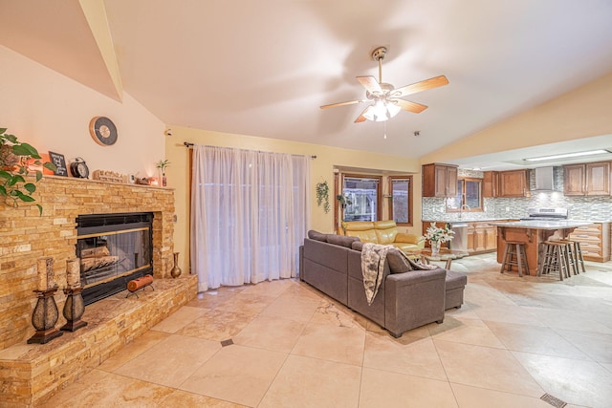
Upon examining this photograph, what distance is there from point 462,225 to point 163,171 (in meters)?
6.48

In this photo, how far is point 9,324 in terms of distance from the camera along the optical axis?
189 cm

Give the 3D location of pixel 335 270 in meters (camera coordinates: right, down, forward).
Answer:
(0.41, 0.94, 3.59)

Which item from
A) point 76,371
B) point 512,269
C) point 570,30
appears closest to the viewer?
point 76,371

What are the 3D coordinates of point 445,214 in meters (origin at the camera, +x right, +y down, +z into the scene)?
(3.73, 0.28, 6.85)

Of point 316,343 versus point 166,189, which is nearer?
point 316,343

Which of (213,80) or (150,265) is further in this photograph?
(150,265)

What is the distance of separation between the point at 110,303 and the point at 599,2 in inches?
226

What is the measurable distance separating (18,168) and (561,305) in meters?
6.08

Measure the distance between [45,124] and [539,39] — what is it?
5.05 m

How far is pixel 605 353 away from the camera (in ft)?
7.78

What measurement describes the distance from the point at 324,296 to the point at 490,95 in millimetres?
3979

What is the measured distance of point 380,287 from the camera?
9.14 feet

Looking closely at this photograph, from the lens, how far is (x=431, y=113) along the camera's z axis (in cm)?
435

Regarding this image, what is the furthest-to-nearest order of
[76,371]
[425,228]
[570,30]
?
[425,228] → [570,30] → [76,371]

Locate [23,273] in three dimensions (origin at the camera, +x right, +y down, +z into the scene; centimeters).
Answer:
(-220, 54, 199)

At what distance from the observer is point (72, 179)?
92.3 inches

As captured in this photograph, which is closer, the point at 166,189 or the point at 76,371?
the point at 76,371

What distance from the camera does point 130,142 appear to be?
10.6 feet

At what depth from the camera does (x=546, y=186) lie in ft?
21.7

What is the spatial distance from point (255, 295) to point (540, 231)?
5.46 meters

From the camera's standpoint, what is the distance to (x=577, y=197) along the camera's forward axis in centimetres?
649

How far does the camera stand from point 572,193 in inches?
250
